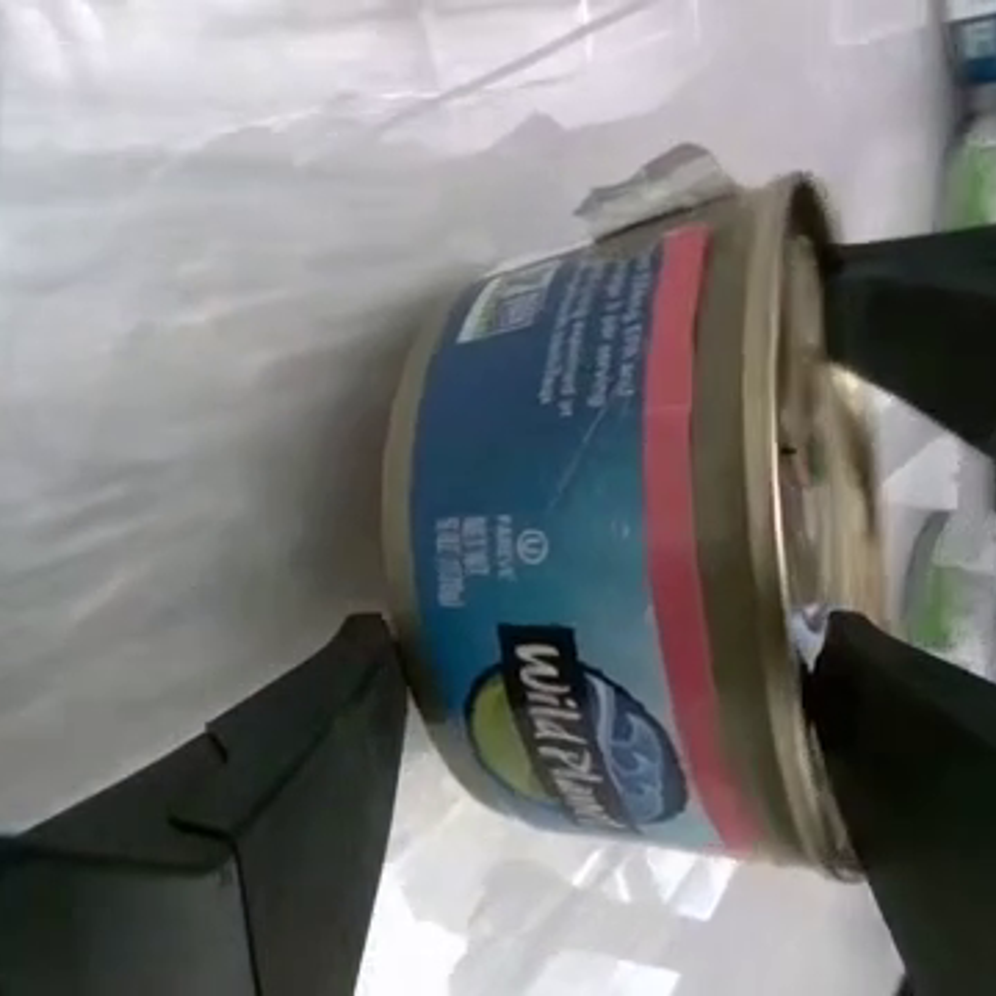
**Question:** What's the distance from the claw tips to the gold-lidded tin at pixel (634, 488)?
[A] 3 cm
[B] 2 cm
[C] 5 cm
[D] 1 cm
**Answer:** [A] 3 cm

